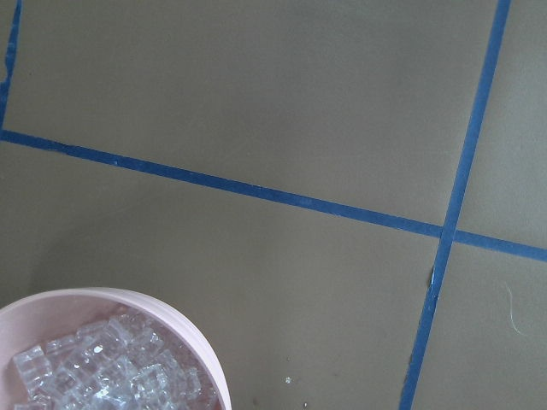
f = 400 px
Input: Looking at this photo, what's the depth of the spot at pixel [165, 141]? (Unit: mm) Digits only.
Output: 343
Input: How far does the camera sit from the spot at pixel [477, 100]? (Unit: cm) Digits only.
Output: 32.6
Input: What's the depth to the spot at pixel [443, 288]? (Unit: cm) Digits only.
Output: 33.3
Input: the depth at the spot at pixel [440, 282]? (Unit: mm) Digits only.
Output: 333
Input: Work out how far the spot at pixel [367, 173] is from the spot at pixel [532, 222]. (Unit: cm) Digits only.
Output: 14.1
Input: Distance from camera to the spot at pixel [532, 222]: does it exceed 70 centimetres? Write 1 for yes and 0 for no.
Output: 0
